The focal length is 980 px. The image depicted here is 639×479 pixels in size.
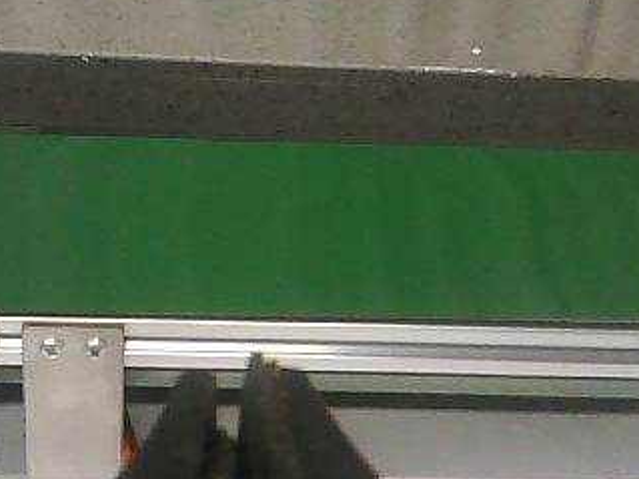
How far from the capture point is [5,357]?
1.059 feet

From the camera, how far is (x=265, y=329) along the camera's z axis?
0.332 meters

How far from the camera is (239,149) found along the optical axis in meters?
0.451

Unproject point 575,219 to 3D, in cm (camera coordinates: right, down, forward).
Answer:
(10.6, -0.8, 41.8)

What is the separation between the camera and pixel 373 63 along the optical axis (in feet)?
1.653

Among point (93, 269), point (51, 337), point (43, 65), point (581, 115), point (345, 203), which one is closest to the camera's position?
point (51, 337)

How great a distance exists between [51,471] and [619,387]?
20.6 centimetres

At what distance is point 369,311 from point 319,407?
0.766ft

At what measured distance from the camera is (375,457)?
1.255 ft

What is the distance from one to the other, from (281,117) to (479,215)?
13.6cm

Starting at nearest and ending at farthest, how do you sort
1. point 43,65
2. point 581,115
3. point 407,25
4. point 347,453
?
point 347,453
point 43,65
point 581,115
point 407,25

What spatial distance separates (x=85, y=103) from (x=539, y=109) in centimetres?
23.5

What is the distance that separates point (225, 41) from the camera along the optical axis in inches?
20.29

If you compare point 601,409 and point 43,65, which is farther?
point 43,65

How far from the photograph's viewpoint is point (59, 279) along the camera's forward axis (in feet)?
1.118

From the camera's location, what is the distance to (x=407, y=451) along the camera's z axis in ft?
1.272

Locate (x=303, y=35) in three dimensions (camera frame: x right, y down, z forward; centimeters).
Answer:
(-0.9, -11.2, 53.5)

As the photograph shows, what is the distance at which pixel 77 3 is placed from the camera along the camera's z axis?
1.810 ft

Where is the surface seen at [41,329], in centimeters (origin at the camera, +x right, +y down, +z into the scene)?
(-9.2, 3.0, 31.9)

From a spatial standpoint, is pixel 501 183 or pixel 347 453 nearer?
pixel 347 453

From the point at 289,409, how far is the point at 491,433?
12.22 inches

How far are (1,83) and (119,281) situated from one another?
18.6 centimetres

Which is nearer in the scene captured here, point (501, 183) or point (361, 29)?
point (501, 183)
